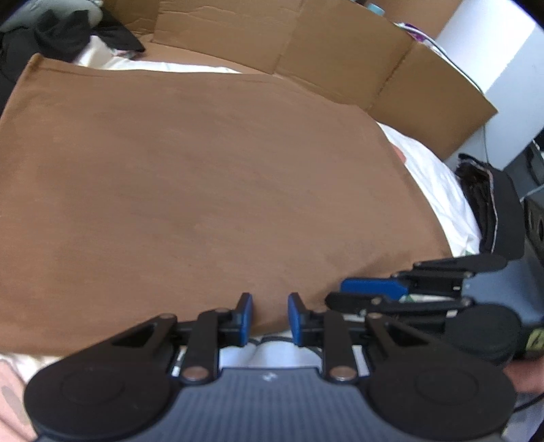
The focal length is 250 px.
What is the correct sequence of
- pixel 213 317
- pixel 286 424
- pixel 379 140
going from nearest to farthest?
pixel 286 424, pixel 213 317, pixel 379 140

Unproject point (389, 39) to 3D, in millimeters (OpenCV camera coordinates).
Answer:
(250, -406, 347)

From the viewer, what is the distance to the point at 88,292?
13.5 centimetres

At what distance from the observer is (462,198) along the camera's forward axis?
38.1 centimetres

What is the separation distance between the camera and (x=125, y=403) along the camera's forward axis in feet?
0.138

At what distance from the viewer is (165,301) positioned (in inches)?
5.99

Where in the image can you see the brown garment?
(211, 190)

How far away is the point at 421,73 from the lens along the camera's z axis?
35.8 centimetres

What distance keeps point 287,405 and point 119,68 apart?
427 mm

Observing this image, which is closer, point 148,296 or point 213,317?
point 213,317

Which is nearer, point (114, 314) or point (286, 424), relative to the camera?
point (286, 424)

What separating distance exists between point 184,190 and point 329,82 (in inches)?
17.77

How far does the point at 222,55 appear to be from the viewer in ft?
1.336

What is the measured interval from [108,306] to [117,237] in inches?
2.02

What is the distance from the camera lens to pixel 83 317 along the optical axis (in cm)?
12.5

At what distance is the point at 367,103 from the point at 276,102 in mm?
314

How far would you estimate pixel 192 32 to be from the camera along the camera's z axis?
0.354 metres

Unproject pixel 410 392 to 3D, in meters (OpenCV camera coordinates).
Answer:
(0.035, 0.037, 0.045)
